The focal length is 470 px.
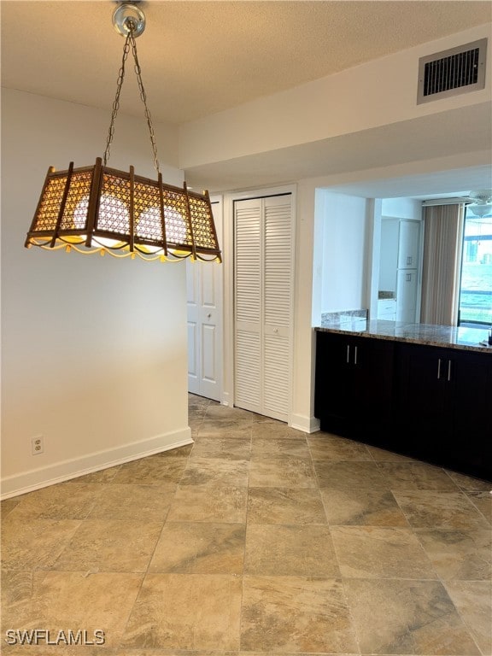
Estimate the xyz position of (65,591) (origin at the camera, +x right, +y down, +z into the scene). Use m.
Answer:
(-0.83, 1.21, 2.13)

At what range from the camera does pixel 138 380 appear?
361cm

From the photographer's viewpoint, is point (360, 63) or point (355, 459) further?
point (355, 459)

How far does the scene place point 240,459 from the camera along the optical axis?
3.60 metres

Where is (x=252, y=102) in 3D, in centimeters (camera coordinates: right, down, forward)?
(4, -146, 300)

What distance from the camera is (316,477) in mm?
3309

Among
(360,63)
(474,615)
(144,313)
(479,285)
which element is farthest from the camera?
(479,285)

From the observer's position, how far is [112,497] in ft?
9.88

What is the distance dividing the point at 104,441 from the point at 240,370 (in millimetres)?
1735

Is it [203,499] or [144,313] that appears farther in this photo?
[144,313]

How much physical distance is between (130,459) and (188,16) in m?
2.91

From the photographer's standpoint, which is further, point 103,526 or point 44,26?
point 103,526

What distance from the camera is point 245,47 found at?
224 centimetres

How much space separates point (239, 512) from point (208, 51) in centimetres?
255

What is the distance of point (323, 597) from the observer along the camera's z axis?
211cm

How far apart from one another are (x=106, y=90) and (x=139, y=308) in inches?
58.5

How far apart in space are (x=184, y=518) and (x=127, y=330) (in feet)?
4.70

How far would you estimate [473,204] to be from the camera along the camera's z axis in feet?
16.8

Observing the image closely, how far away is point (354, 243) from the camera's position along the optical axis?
4.43 m

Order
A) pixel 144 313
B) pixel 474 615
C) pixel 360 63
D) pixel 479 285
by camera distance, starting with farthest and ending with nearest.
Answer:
pixel 479 285 → pixel 144 313 → pixel 360 63 → pixel 474 615

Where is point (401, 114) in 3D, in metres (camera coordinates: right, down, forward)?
(0.78, -1.07, 2.33)

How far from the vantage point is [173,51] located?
2.30 meters

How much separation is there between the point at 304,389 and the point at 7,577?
105 inches
